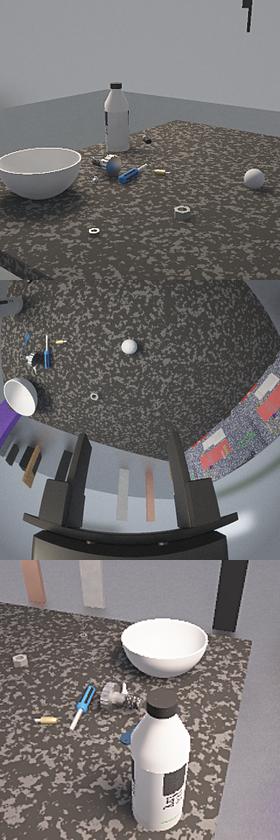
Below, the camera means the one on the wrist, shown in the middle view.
**Question:** Say the depth of the nut at column 93, row 397.
**Answer:** 42.0 cm

**Question:** Report the depth value at the ball at column 129, row 346.
**Answer:** 28.3 cm

**Question:** the bolt at column 31, row 358 or the bowl at column 21, row 396 nearer to camera
**Answer:** The bolt

**Question:** From the viewpoint of this shot, is the screwdriver at column 47, row 355 under 10 cm away?
**Answer:** Nope

